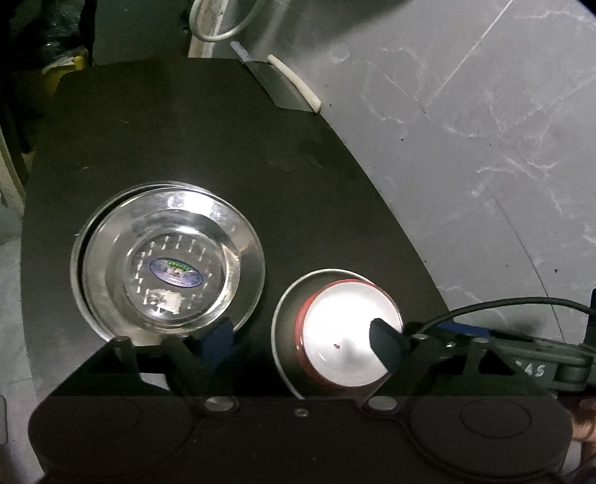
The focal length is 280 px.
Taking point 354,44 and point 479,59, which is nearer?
point 479,59

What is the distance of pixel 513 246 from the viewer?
0.276 metres

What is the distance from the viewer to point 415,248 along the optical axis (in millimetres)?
406

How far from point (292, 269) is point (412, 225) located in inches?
8.53

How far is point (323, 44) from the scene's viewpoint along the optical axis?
432mm

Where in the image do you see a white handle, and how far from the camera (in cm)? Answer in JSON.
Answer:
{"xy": [297, 83], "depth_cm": 50.0}

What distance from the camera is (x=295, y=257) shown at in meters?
0.297

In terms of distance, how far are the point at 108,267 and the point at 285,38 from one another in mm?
607

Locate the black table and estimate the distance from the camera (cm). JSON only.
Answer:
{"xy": [185, 130], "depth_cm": 33.0}

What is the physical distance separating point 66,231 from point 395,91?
0.459 m

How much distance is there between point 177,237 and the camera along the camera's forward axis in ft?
0.798

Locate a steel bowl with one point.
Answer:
[284, 308]

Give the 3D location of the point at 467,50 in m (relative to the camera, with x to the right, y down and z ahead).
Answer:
(0.211, -0.260, 0.241)

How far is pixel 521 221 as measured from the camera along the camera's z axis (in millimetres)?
261

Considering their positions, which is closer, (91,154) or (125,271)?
(125,271)

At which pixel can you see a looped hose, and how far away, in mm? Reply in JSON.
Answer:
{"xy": [223, 37], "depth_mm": 548}

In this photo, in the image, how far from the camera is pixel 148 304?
20.3 centimetres

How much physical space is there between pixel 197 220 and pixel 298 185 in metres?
0.154

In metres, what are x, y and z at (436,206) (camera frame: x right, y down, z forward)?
(0.186, -0.063, 0.360)

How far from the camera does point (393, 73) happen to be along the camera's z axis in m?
0.345

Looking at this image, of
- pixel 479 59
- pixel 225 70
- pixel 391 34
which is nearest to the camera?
pixel 479 59
